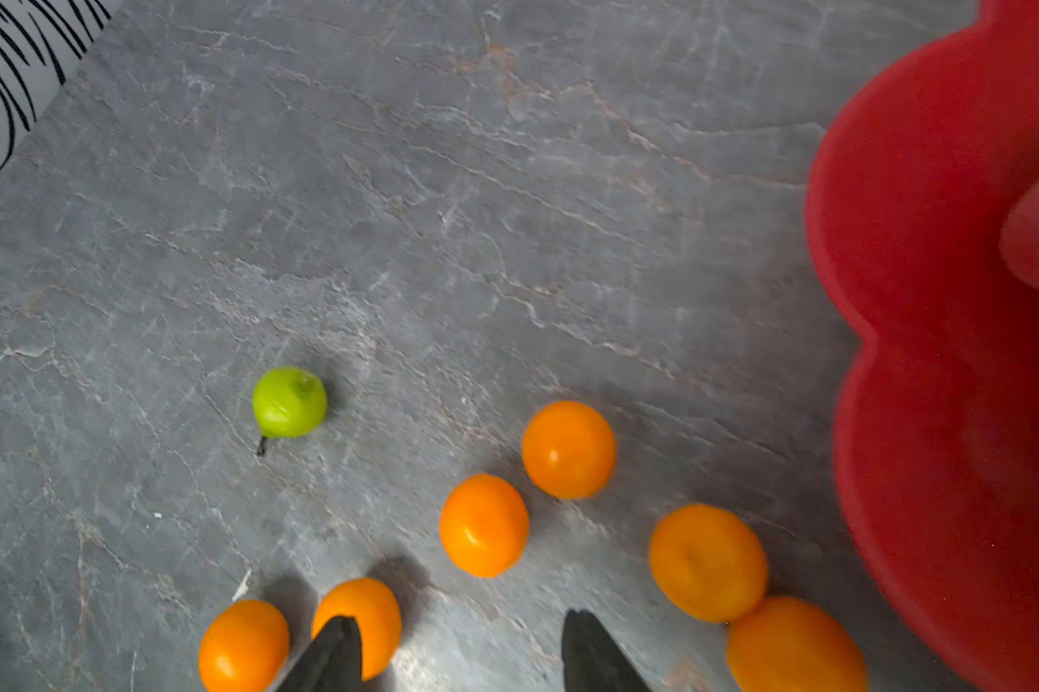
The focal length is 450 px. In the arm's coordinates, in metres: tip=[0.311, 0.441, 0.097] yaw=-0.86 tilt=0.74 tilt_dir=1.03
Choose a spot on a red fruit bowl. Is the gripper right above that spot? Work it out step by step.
Red fruit bowl: at (977, 437)
Going straight down, the gripper lands at: (523, 573)
Error right in the picture: about 0.145 m
Error up in the picture: about 0.044 m
Picture right, in the arm's axes = (cos(yaw), sin(yaw)) = (cos(-0.86), sin(-0.86)) = (0.652, -0.758)
Picture up, in the arm's axes = (-sin(yaw), cos(yaw)) = (0.758, 0.652)
Move = error right * picture right + error up * picture up = 0.145 * (0.652, -0.758) + 0.044 * (0.758, 0.652) = (0.128, -0.081) m
Goal = tip + move = (0.311, 0.441) + (0.128, -0.081) = (0.439, 0.360) m
Distance to move = sqrt(0.128^2 + (-0.081)^2) = 0.151 m
Lined up (within 0.02 m)? 0.151 >= 0.02, so no
